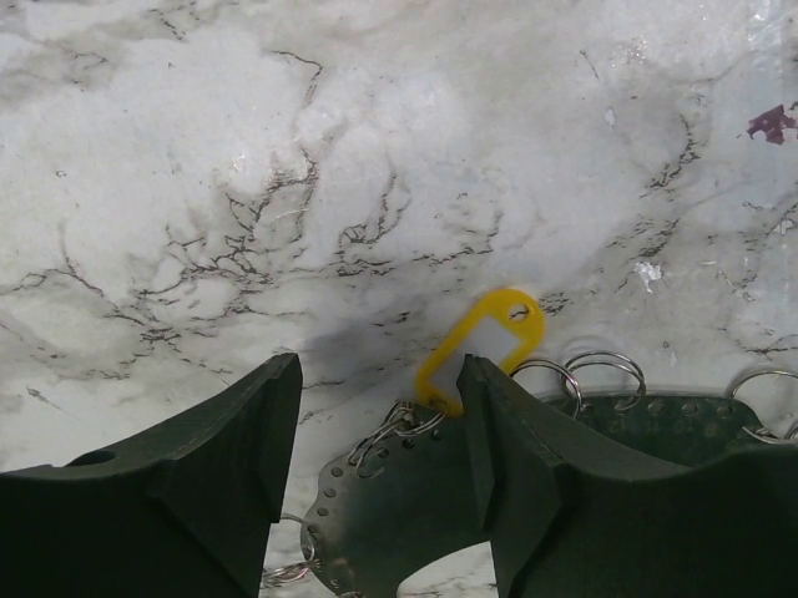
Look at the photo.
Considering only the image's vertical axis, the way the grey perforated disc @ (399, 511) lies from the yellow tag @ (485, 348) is down.
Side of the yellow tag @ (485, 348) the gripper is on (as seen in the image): left
